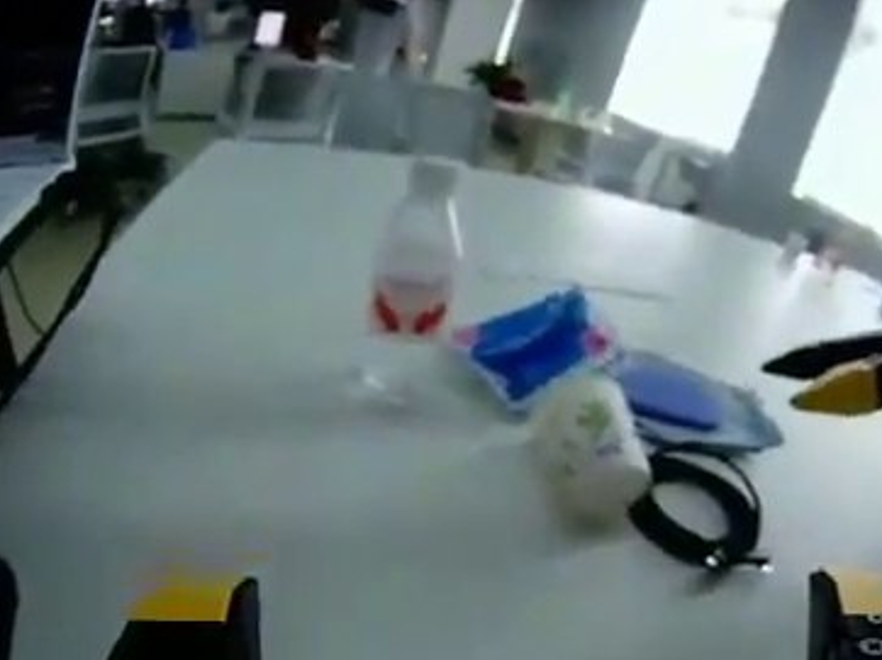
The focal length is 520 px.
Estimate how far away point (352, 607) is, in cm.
23.1
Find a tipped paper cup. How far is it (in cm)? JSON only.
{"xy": [583, 444], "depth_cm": 31.8}
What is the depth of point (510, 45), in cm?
556.1
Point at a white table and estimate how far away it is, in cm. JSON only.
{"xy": [420, 617], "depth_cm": 23.8}
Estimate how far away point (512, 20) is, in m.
4.923
